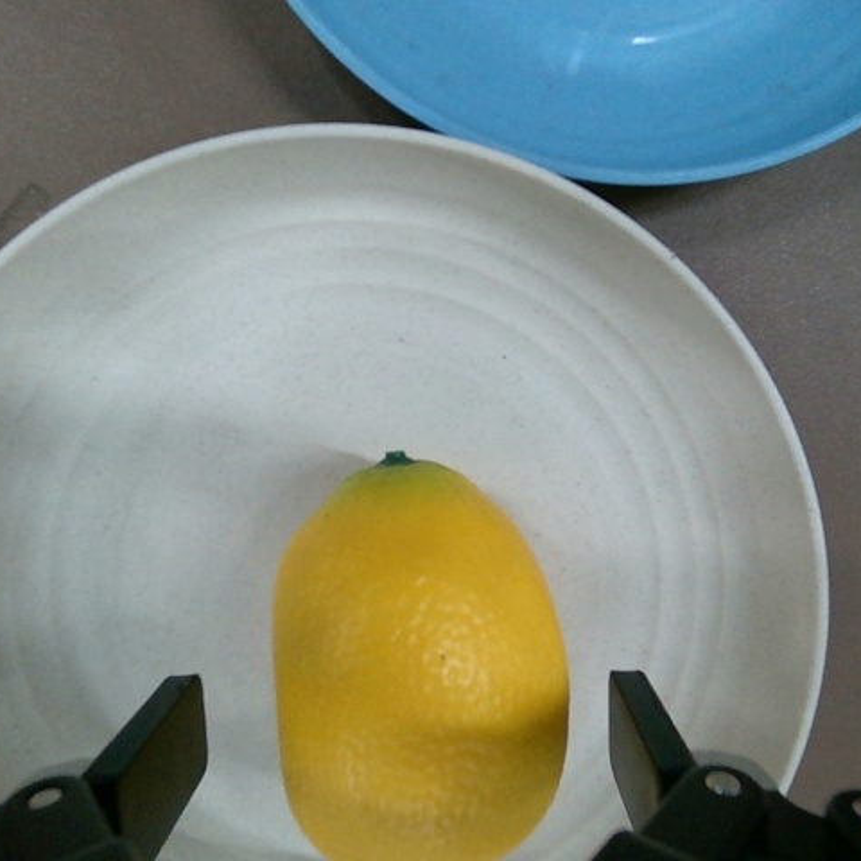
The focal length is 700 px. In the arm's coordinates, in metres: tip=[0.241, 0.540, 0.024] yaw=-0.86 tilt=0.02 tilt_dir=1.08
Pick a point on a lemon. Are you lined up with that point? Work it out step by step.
Lemon: at (420, 646)
Going straight down, the gripper lands at: (407, 686)
Error right in the image ≈ 0.005 m
Error up in the image ≈ 0.023 m
Image right, in the arm's axes = (cos(yaw), sin(yaw)) = (cos(-0.86), sin(-0.86)) = (0.652, -0.758)
Image up, in the arm's axes = (-sin(yaw), cos(yaw)) = (0.758, 0.652)
Move = error right · image right + error up · image up = 0.005 · (0.652, -0.758) + 0.023 · (0.758, 0.652) = (0.021, 0.011) m
Goal = tip + move = (0.241, 0.540) + (0.021, 0.011) = (0.262, 0.551) m
Distance to move = √(0.021² + 0.011²) = 0.024 m
Lined up (within 0.02 m)? 0.024 ≥ 0.02, so no
